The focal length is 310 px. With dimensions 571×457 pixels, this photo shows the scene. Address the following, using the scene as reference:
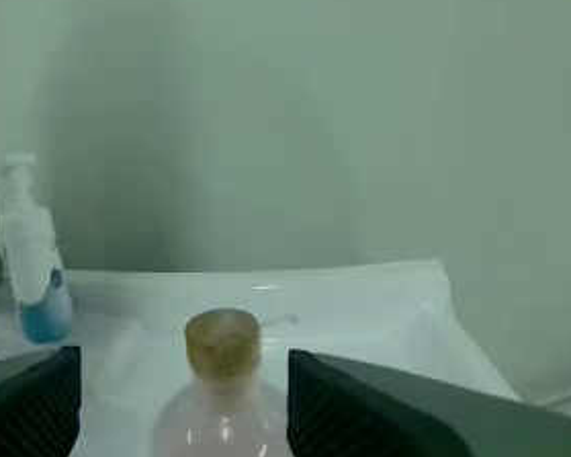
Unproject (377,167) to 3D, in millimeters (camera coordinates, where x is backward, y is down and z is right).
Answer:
(-413, -77, 121)

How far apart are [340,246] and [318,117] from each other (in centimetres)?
17.2

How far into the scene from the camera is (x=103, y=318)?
24.9cm

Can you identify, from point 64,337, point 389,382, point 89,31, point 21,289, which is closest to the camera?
point 389,382

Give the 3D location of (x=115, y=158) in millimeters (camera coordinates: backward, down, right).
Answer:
(-390, -101, -240)

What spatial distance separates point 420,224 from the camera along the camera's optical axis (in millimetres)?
436

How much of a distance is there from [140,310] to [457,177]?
1.385ft

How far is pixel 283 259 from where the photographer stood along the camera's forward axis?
441 millimetres

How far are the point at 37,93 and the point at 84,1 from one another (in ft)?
0.554

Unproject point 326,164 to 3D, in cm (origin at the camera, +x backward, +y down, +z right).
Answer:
(-40.9, -8.0, 5.4)

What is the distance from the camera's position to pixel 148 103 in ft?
1.225

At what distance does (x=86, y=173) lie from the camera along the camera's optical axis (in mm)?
393

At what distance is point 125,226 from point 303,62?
34.1cm

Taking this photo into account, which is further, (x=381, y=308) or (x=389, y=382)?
(x=381, y=308)

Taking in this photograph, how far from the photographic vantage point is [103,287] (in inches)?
10.49

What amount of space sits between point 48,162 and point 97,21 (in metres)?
0.241

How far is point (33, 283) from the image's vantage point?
0.191m

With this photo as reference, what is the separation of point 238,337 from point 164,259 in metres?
0.346

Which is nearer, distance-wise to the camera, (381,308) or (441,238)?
(381,308)

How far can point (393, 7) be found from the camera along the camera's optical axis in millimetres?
361

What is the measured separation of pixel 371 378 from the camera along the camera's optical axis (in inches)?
3.21

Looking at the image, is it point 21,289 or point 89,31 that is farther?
point 89,31

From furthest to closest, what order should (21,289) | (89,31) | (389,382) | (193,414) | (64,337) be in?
(89,31) → (64,337) → (21,289) → (193,414) → (389,382)
